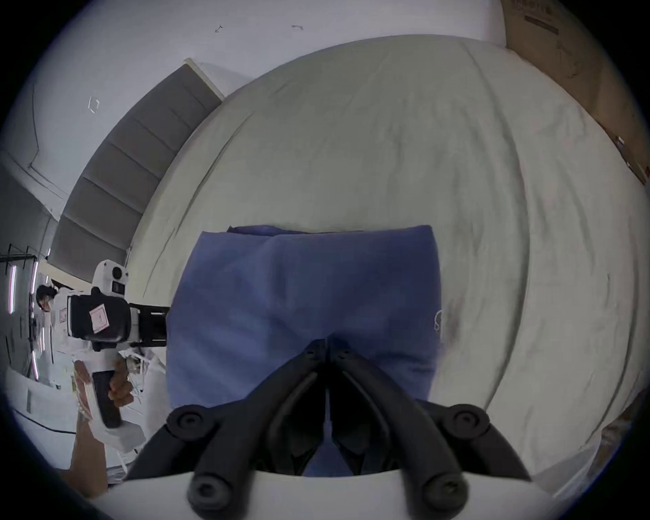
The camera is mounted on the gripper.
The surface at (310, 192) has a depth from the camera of one hundred ninety millimetres.
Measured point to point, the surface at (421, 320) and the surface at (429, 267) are thirty-six millimetres apart.
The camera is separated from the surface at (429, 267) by one hundred twenty-one millimetres.
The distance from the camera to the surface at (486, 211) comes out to one hundred seventeen millimetres.
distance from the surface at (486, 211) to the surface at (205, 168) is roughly four hundred seventy-seven millimetres
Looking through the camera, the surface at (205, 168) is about three hundred forty-six millimetres away.
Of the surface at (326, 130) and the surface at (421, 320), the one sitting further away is the surface at (326, 130).
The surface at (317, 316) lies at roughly one hundred thirty-seven millimetres from the camera.
